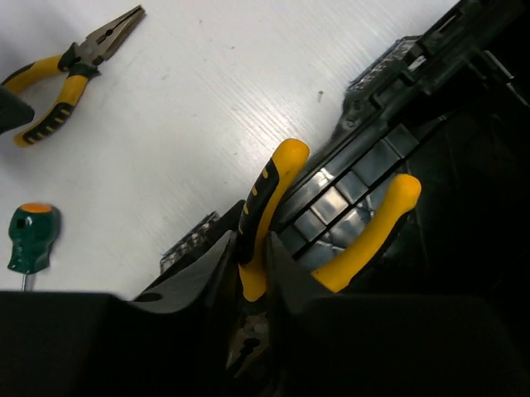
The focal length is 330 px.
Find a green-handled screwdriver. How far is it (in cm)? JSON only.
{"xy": [36, 221], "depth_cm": 26.7}
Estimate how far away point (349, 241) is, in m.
0.281
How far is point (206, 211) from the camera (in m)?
0.291
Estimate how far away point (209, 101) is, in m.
0.288
